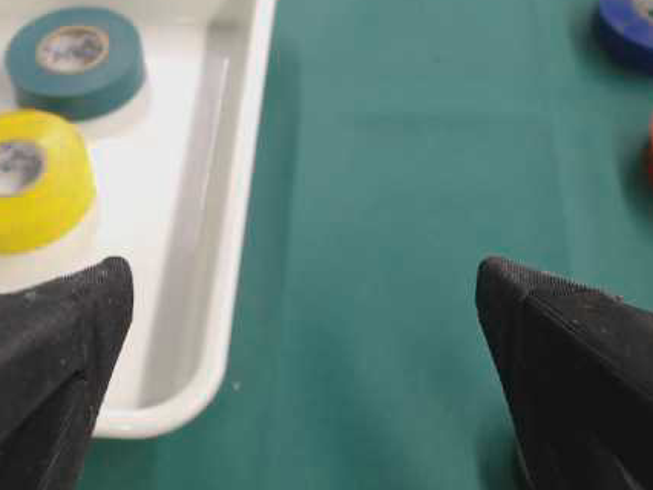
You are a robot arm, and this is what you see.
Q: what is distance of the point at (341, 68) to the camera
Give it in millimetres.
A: 531mm.
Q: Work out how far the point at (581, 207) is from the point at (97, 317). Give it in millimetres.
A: 364mm.
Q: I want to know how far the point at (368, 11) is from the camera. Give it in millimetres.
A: 558mm.
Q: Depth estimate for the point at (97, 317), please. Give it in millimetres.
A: 143mm.
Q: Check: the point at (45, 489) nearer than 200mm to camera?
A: Yes.
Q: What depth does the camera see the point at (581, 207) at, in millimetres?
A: 471mm.
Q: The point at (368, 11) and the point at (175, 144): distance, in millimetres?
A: 143mm.
